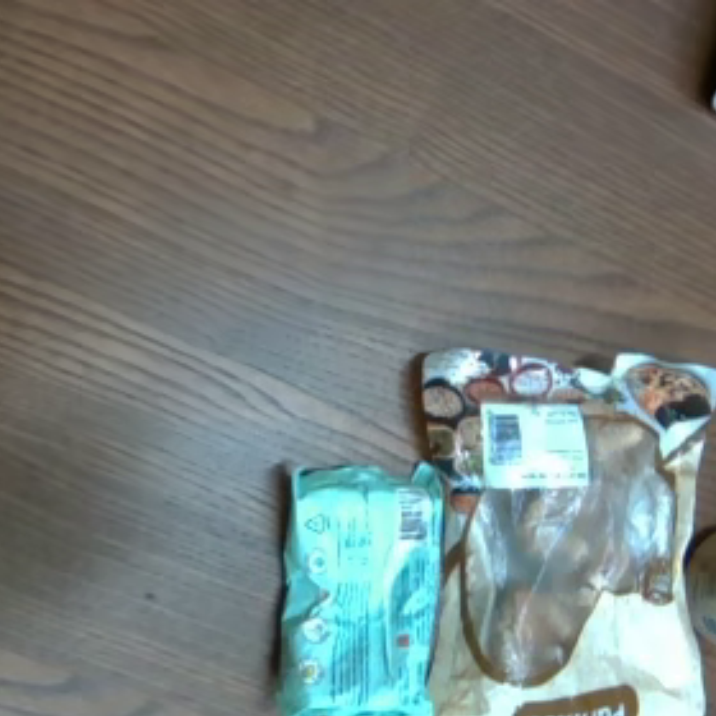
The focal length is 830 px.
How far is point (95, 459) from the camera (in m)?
0.380
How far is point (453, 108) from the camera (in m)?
0.404
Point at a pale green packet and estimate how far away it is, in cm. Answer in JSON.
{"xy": [366, 512], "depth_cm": 38.1}
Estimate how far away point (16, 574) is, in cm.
37.6
